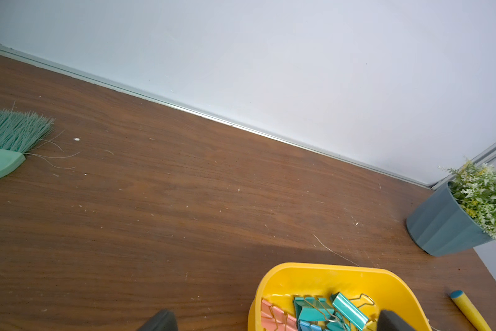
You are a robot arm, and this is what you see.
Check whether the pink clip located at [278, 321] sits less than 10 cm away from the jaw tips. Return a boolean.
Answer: false
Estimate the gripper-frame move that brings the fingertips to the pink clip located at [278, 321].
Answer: right 0.6 cm, down 15.6 cm, forward 10.1 cm
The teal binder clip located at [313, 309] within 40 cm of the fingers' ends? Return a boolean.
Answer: true
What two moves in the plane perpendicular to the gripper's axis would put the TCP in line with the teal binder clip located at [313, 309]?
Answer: right 5.3 cm, down 16.4 cm
